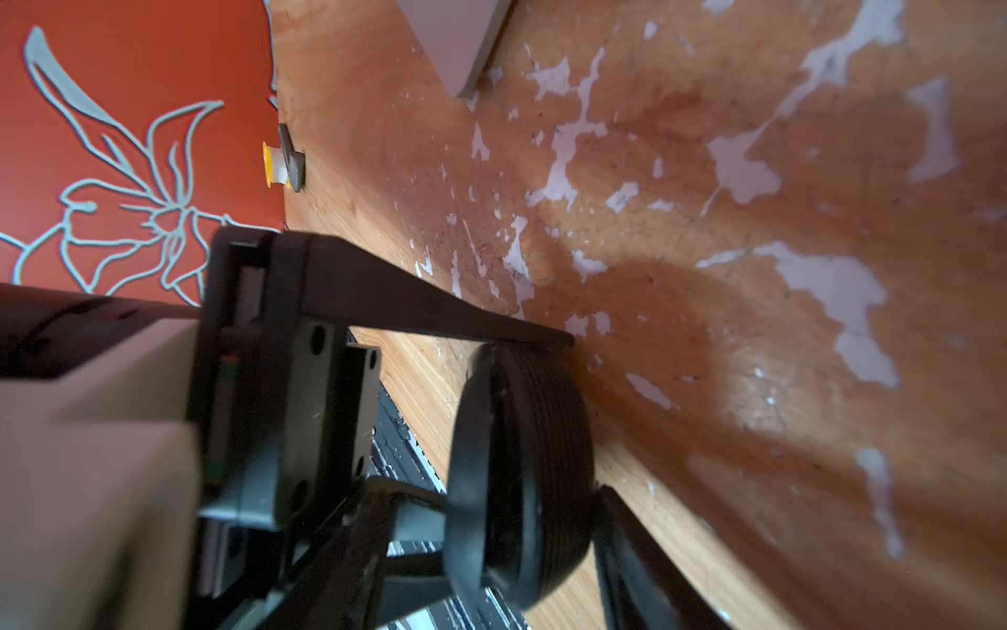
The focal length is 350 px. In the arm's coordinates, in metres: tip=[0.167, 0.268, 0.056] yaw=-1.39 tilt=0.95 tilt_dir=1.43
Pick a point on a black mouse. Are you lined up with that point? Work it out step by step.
Black mouse: pixel (517, 474)
Going straight down, the gripper lands at: (598, 449)
Error right in the image: about 0.011 m, after correcting for the viewing angle (in raw pixels, the point is left of the landing spot)
Error up in the image: about 0.018 m, after correcting for the viewing angle (in raw pixels, the point is below the landing spot)
Image right, in the arm's axes = (cos(yaw), sin(yaw)) = (cos(-1.39), sin(-1.39)) = (0.180, -0.984)
Image up, in the arm's axes = (-sin(yaw), cos(yaw)) = (0.984, 0.180)
Move = error right * image right + error up * image up = 0.011 * (0.180, -0.984) + 0.018 * (0.984, 0.180) = (0.020, -0.008) m
Target = tip + move = (0.167, 0.268) + (0.020, -0.008) = (0.187, 0.260) m
Distance to move = sqrt(0.020^2 + (-0.008)^2) = 0.022 m
Lined up (within 0.02 m)? 0.022 >= 0.02, so no
